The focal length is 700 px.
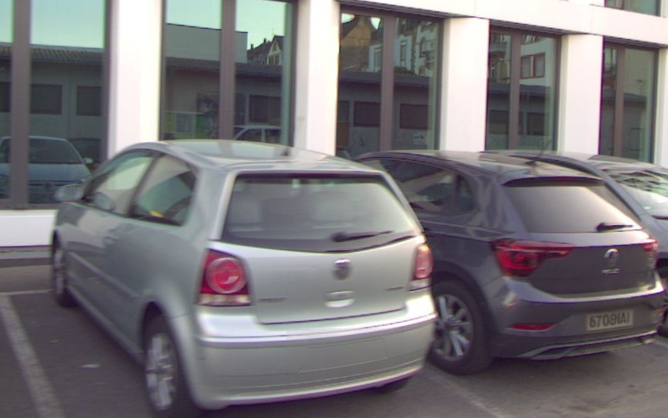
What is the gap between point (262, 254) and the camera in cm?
349

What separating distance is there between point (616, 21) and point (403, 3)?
4798mm

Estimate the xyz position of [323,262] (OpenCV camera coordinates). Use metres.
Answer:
(-0.06, 0.27, 3.68)

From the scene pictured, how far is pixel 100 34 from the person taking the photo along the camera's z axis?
27.7ft

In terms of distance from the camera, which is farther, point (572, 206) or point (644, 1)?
point (644, 1)

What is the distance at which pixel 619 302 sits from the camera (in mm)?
4960

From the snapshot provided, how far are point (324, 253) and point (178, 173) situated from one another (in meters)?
1.21

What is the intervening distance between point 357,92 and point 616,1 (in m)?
16.1

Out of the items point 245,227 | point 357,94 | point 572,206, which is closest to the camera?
point 245,227

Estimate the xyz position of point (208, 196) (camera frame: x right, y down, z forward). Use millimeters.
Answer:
(-659, -60, 3602)

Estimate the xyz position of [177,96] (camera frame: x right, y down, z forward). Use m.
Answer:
(-5.88, -4.02, 25.69)

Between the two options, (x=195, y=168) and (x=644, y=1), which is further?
(x=644, y=1)

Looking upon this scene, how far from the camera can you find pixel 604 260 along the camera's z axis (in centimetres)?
505

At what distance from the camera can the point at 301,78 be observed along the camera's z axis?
32.0 ft

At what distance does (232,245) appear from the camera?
136 inches

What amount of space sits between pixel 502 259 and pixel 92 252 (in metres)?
2.70

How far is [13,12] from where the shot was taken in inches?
312

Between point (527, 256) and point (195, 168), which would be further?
point (527, 256)

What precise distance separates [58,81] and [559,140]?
58.1ft

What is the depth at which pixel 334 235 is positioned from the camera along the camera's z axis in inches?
146

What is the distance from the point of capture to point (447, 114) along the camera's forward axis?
11346 millimetres

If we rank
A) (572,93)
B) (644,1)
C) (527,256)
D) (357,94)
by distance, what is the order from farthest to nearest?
1. (357,94)
2. (644,1)
3. (572,93)
4. (527,256)

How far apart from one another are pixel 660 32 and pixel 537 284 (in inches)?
431
